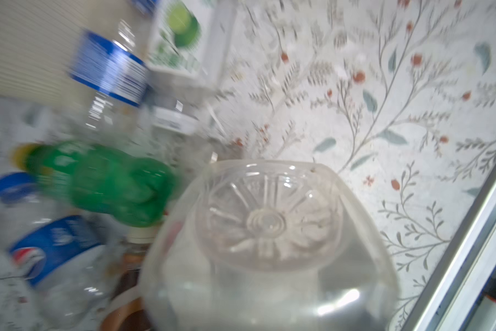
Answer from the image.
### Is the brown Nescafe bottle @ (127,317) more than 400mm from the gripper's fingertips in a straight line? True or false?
False

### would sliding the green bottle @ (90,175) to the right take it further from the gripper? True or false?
False

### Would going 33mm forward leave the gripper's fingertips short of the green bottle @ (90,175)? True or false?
True

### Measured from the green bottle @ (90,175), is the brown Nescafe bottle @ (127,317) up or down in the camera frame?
down

